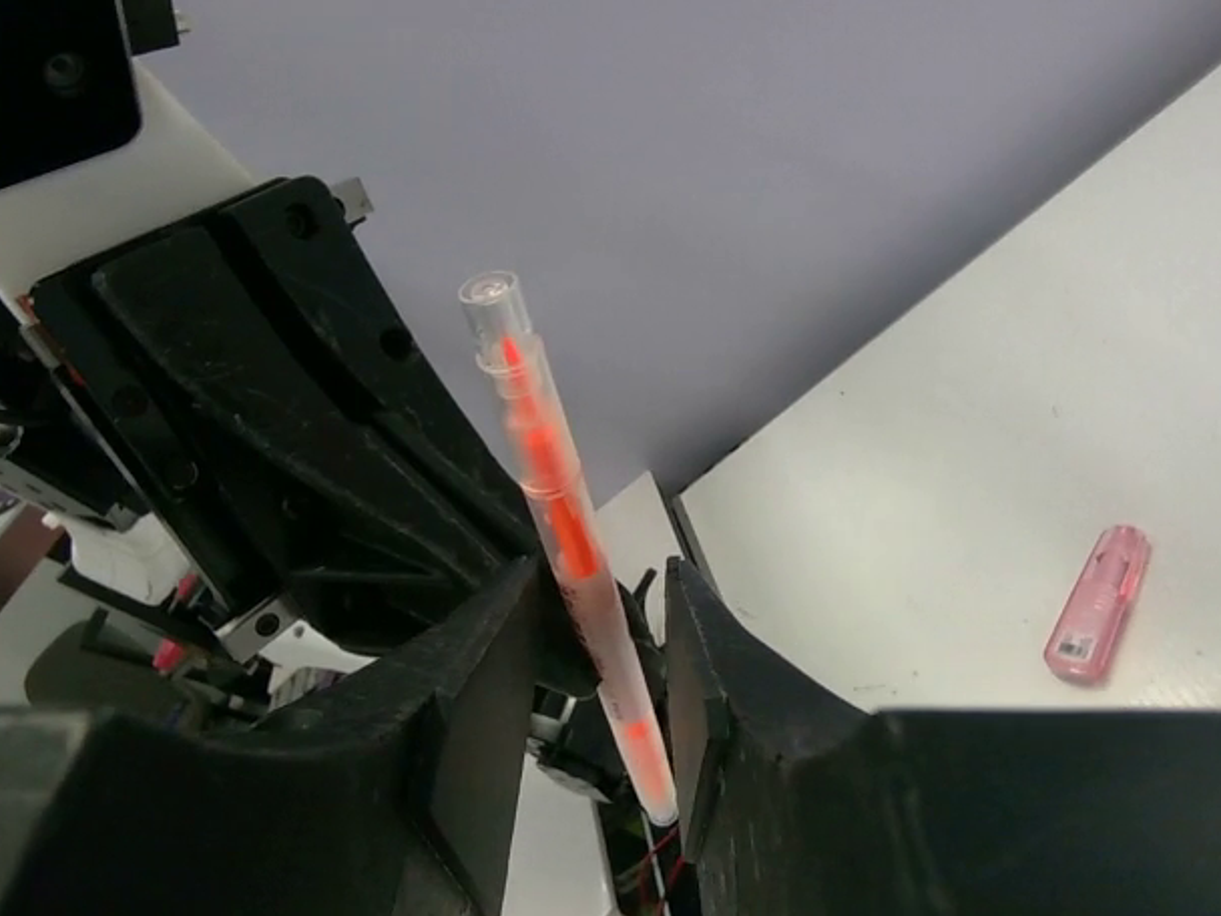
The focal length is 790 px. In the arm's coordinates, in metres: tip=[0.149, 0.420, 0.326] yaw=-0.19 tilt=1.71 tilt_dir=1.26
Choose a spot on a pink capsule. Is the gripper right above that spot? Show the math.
Pink capsule: pixel (1097, 603)
Going straight down, the gripper lands: below the picture
Offset right in the picture ≈ 0.064 m
Offset up in the picture ≈ 0.154 m
Picture right, in the arm's axes = (cos(yaw), sin(yaw)) = (cos(-0.19), sin(-0.19)) = (0.982, -0.189)
Picture up, in the arm's axes = (-sin(yaw), cos(yaw)) = (0.189, 0.982)
Move = offset right × picture right + offset up × picture up = 0.064 × (0.982, -0.189) + 0.154 × (0.189, 0.982) = (0.092, 0.139) m
Target = tip + move = (0.149, 0.420) + (0.092, 0.139) = (0.241, 0.559) m
Length of the move = √(0.092² + 0.139²) = 0.167 m
Lined up (within 0.02 m)? 0.167 ≥ 0.02, so no
